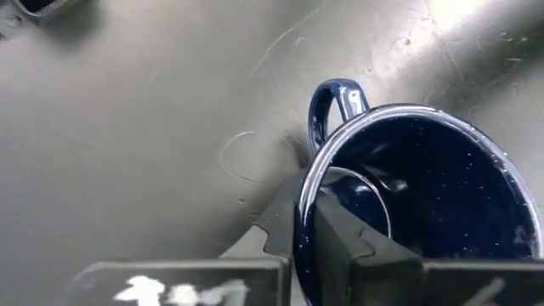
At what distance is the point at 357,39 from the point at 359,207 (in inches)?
5.56

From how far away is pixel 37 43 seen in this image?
0.18 metres

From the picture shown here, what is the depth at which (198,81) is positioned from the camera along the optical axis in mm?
192

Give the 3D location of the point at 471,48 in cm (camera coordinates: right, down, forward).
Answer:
(17.6, -9.4, 24.1)

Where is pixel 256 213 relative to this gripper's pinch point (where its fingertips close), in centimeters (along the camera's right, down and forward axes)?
(-2.2, 2.0, 6.8)

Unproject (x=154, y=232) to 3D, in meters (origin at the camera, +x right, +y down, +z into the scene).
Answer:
(-0.071, 0.047, 0.163)

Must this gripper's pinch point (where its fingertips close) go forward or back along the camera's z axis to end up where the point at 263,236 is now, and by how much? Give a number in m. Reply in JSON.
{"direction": "back", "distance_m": 0.042}

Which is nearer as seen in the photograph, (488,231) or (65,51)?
(488,231)

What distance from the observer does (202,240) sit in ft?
0.55

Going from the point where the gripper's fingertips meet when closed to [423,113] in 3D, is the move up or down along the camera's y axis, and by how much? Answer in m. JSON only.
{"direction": "up", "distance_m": 0.036}

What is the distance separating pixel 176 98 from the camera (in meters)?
0.19

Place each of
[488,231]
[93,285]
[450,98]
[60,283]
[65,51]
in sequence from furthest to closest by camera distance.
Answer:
[450,98] → [65,51] → [60,283] → [488,231] → [93,285]

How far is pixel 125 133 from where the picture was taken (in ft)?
0.57

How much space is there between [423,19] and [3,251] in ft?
1.11

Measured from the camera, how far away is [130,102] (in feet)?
0.59

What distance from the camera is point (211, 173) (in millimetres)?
178

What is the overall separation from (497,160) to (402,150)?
0.133ft

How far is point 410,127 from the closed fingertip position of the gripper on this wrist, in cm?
6.5

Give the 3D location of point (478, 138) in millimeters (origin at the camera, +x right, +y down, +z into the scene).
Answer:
(90, -7, 119)

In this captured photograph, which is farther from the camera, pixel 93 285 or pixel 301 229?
pixel 301 229

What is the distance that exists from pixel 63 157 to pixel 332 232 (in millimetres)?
170

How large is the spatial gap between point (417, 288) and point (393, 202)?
5.49 inches

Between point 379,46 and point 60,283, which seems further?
point 379,46

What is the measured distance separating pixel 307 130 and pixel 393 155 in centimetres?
6.5

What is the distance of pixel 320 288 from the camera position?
0.09 metres

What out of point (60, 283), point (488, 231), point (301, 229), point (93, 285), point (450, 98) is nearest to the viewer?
point (93, 285)

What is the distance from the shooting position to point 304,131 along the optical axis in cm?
19.8
